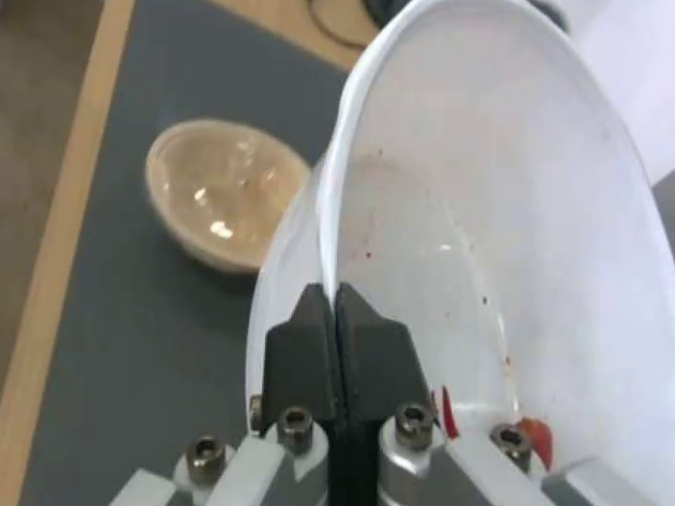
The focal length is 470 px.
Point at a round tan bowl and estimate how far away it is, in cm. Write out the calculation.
Position in the image: (225, 180)
Endpoints: (184, 246), (248, 127)
Apparent size = sqrt((248 - 184)^2 + (246 - 127)^2) = 135 px
Real size: about 15.5 cm
Distance from the camera = focal length * real size / apparent size = 470 * 15.5 / 135 = 54.0 cm
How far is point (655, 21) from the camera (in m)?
0.610
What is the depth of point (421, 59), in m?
0.203
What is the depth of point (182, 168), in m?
0.529
